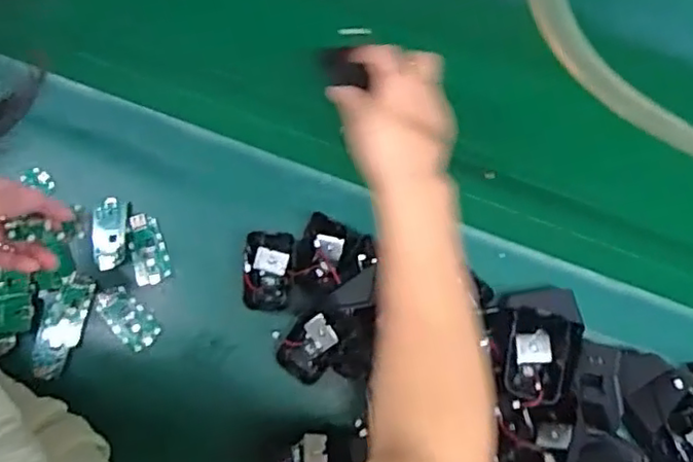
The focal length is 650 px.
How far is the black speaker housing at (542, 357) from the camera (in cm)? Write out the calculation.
Opposite edges: (530, 308), (530, 407)
True size ≈ 7.8 cm
Size in the image = 407 - 308 = 99 px
Depth = focal length × true size / size in the image = 650 × 7.8 / 99 = 51.2 cm
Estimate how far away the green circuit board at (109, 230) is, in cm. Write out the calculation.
Opposite edges: (111, 197), (105, 272)
True size ≈ 6.9 cm
Size in the image = √((111 - 105)² + (272 - 197)²) = 75 px
Depth = focal length × true size / size in the image = 650 × 6.9 / 75 = 59.8 cm
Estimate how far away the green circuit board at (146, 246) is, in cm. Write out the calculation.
Opposite edges: (135, 213), (156, 286)
True size ≈ 7.0 cm
Size in the image = √((156 - 135)² + (286 - 213)²) = 76 px
Depth = focal length × true size / size in the image = 650 × 7.0 / 76 = 59.9 cm
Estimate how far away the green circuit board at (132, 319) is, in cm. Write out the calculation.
Opposite edges: (99, 292), (151, 347)
True size ≈ 6.8 cm
Size in the image = √((151 - 99)² + (347 - 292)²) = 76 px
Depth = focal length × true size / size in the image = 650 × 6.8 / 76 = 58.2 cm
